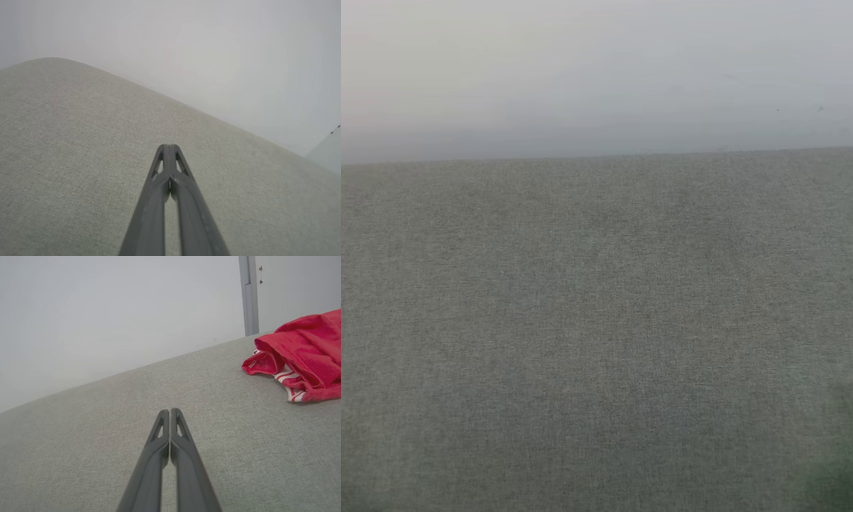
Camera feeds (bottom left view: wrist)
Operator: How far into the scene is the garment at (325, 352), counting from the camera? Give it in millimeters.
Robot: 222 mm from the camera.
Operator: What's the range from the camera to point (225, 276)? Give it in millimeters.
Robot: Close to 550 mm.
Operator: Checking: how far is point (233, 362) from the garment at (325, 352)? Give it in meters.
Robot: I get 0.139 m.
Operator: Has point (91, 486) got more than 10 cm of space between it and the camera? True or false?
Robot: True.
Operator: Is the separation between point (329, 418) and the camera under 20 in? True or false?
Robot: True.
